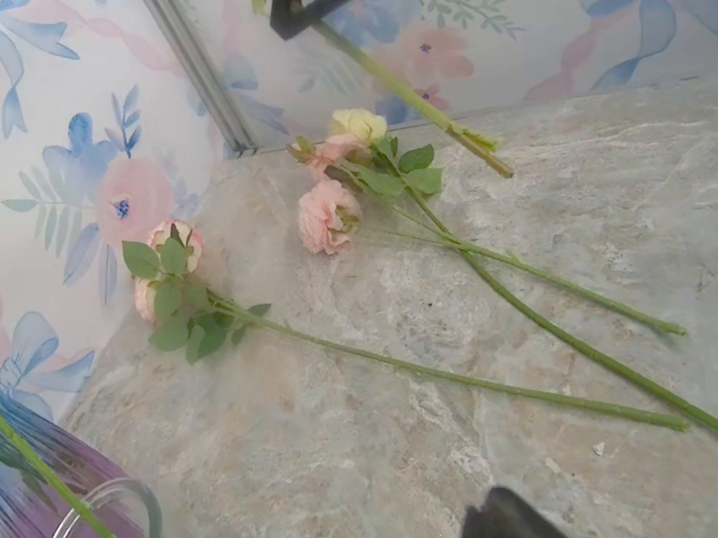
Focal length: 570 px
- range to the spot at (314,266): 26 inches
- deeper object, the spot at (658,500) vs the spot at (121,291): the spot at (121,291)
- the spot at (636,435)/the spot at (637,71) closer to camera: the spot at (636,435)
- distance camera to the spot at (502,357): 20 inches
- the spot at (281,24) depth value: 13 inches
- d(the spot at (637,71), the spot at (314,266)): 16 inches
